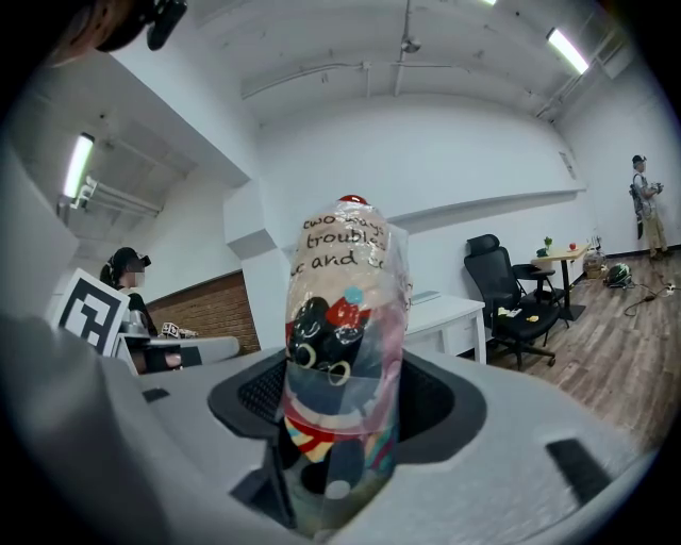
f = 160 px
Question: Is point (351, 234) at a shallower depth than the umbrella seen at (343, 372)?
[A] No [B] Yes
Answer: [A]

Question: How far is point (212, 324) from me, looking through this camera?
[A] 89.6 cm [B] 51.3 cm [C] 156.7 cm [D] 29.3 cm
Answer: [C]

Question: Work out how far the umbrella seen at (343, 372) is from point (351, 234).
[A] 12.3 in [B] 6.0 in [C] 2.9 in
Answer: [C]

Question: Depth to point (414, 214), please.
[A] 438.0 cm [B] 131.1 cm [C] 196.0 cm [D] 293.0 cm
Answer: [B]

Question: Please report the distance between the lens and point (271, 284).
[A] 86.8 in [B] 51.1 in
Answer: [B]

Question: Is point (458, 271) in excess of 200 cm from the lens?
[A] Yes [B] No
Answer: [B]

